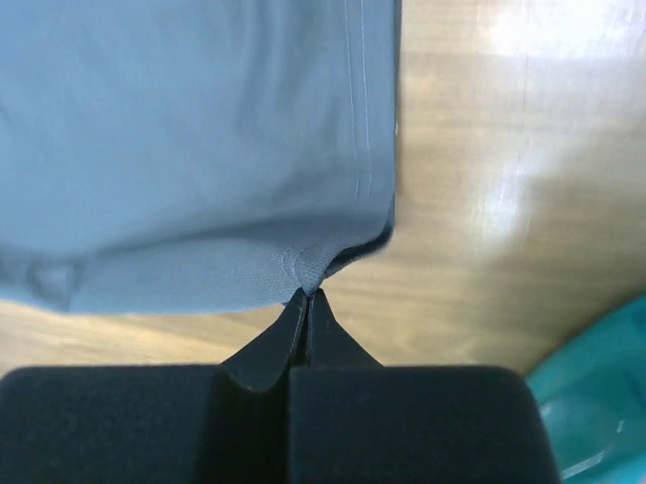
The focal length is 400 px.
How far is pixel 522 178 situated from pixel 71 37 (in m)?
0.22

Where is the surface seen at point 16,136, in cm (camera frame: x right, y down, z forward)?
(-18.2, -6.3, 23.0)

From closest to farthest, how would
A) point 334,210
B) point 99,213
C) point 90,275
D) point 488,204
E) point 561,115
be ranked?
point 561,115 < point 488,204 < point 334,210 < point 99,213 < point 90,275

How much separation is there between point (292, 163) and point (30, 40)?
0.15 m

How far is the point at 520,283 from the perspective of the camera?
19.3 centimetres

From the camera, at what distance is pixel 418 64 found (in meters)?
0.16

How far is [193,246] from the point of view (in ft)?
0.77

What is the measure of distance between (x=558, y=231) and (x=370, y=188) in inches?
3.42

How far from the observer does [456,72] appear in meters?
0.16

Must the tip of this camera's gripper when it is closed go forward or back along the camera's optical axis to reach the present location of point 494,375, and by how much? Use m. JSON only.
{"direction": "back", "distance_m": 0.115}

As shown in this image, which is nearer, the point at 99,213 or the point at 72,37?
the point at 72,37

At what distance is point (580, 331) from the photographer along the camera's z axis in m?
0.20

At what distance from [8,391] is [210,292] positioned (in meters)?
0.21

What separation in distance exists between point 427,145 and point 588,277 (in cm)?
9.8

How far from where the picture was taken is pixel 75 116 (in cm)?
21.4

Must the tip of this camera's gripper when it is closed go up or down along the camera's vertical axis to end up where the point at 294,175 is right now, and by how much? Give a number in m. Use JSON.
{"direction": "up", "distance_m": 0.053}

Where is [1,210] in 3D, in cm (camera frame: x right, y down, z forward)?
(-21.8, -2.3, 26.4)

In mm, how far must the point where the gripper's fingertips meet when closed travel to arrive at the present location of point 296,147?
77

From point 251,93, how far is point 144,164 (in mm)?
79

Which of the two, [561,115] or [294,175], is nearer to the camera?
[561,115]

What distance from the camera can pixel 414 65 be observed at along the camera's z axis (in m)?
0.16

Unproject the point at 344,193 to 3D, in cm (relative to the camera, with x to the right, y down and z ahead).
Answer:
(0.9, -2.5, 19.4)

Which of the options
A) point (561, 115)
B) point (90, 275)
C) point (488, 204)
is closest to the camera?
point (561, 115)

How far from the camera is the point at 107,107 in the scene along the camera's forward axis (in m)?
0.21

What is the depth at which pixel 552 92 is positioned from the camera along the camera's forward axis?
0.15 m

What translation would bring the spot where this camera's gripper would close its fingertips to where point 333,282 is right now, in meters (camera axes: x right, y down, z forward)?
(0.010, 0.002, 0.074)
